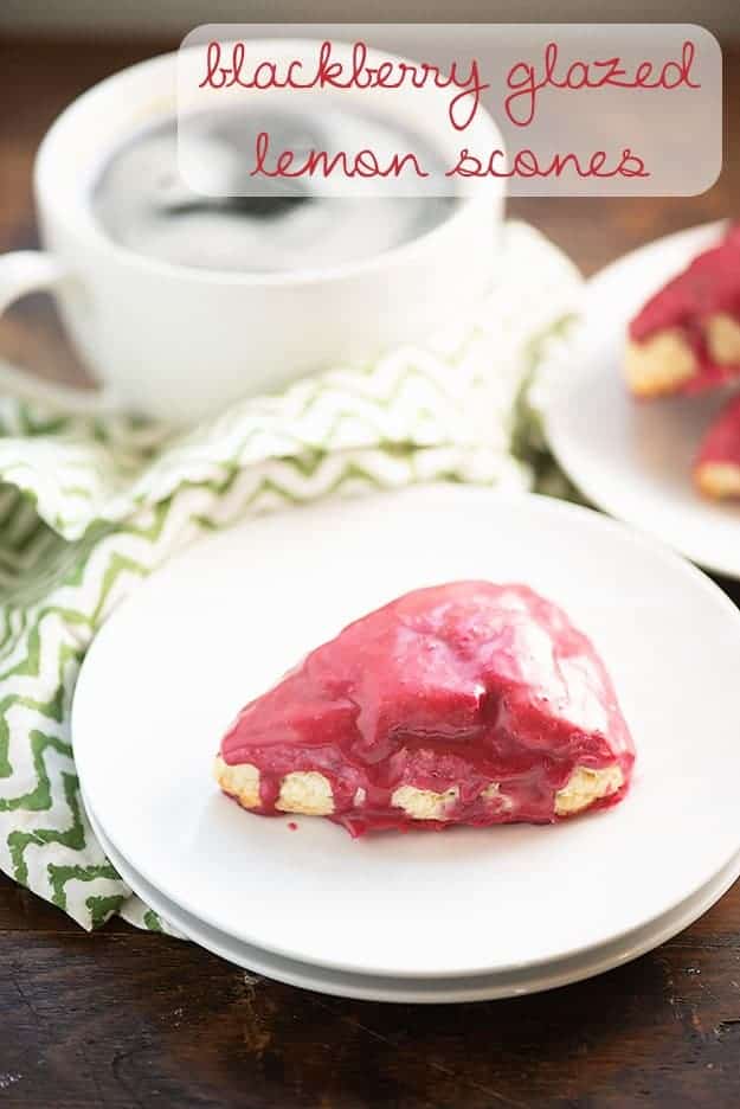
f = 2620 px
**Can you tell how far the blackberry glazed scone at column 438, row 719 is from the camera?**
About 57.5 cm.

**Can you tell how far the mug rim is from the camera?**
About 68.9 cm.

**Can you tell how far the point at column 618, row 910 is from the camera?**
About 56.1 cm.

**Can you tell how far the point at column 169, row 138 is from the camera?**
About 75.2 cm.

**Can you tell how far the point at column 313, row 165 is from the camera?**
About 74.0 cm.

